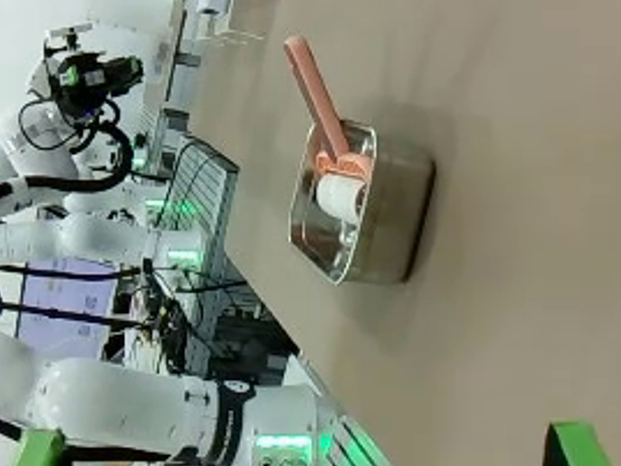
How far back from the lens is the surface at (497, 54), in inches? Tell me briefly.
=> The estimated depth of the surface at (497, 54) from the camera is 23.1in.
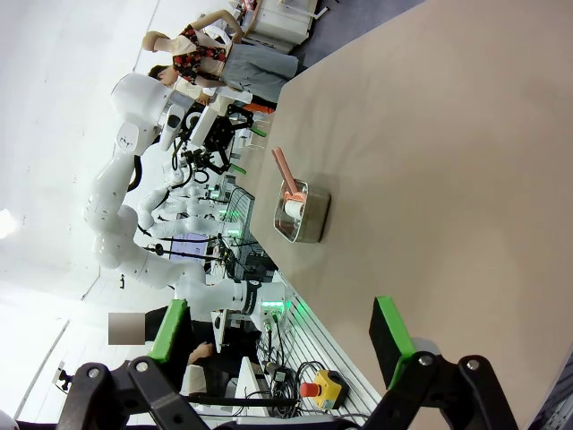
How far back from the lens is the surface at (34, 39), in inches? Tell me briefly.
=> The estimated depth of the surface at (34, 39) from the camera is 126.5in.
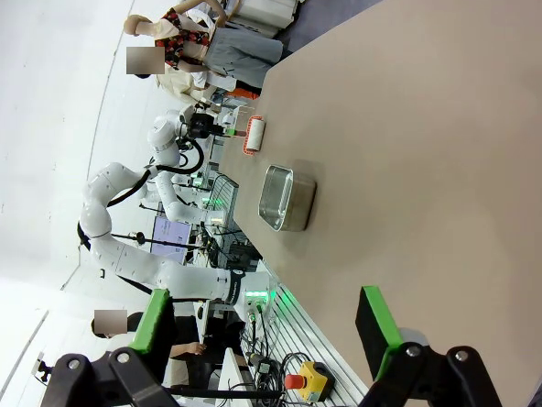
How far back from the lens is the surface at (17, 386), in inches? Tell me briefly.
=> The estimated depth of the surface at (17, 386) from the camera is 79.6in.
